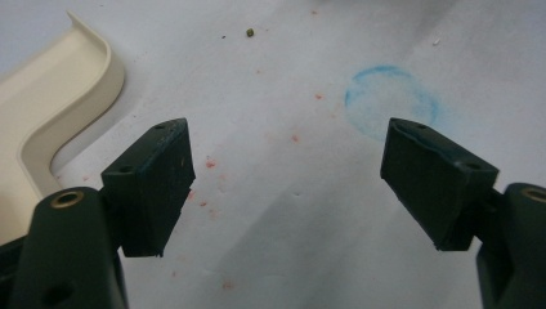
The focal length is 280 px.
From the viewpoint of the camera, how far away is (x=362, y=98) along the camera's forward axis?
0.15 m

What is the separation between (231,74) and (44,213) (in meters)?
0.13

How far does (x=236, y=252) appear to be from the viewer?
0.12 metres

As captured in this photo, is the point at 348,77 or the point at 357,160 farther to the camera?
the point at 348,77

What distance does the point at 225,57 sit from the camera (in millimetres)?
180

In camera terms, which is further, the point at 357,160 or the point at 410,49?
the point at 410,49

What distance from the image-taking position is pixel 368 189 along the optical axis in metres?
0.12

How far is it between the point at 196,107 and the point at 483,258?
0.15 meters

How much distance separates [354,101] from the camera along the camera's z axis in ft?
0.49

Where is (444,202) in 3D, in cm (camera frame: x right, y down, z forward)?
(4.7, 1.3, 7.5)

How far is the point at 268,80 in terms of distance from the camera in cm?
16.5

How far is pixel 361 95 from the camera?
14.9 cm

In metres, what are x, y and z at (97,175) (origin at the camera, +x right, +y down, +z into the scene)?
(-0.095, 0.012, 0.151)

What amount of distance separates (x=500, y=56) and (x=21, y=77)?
308 millimetres

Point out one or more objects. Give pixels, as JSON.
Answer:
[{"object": "blue chalk ring", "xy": [393, 99]}]

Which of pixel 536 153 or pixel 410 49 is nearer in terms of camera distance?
pixel 536 153

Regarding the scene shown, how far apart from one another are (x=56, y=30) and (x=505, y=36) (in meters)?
0.32

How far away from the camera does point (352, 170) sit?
0.13 meters
